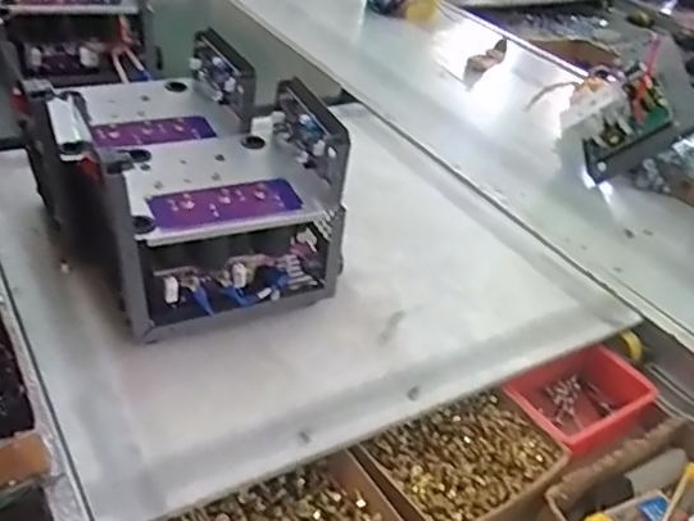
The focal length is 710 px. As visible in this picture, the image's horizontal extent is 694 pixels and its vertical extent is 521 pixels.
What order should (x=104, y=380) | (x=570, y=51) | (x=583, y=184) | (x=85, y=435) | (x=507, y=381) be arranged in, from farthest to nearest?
1. (x=570, y=51)
2. (x=583, y=184)
3. (x=507, y=381)
4. (x=104, y=380)
5. (x=85, y=435)

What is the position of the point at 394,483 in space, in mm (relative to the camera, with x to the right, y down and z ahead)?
(41, 194, 622)

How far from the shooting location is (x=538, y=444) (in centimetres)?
66.3

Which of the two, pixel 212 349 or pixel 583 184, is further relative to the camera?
pixel 583 184

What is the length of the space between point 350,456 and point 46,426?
25.1 cm

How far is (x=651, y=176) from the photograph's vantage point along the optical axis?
3.411ft

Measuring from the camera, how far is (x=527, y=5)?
194.0 cm

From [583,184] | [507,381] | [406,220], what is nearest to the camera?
[507,381]

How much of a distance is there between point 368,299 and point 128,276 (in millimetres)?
256

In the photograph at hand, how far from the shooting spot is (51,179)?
2.443 feet

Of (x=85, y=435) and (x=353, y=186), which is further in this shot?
(x=353, y=186)

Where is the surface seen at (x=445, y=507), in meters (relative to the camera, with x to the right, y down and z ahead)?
(0.084, 0.211, 0.610)

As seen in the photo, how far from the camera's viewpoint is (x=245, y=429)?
1.969 ft

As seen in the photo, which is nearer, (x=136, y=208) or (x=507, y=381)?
(x=136, y=208)

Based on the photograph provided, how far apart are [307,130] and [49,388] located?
32.7 cm

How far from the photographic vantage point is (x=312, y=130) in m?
0.670

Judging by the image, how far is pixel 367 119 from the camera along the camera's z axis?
114.0cm

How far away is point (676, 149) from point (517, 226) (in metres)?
0.289

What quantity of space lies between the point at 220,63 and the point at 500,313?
1.365ft

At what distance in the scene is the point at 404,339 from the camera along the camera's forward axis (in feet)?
2.376

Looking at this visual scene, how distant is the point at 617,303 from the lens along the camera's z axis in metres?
0.812

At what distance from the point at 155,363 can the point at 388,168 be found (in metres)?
0.449

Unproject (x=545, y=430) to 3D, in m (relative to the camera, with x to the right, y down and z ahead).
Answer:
(0.188, 0.161, 0.674)
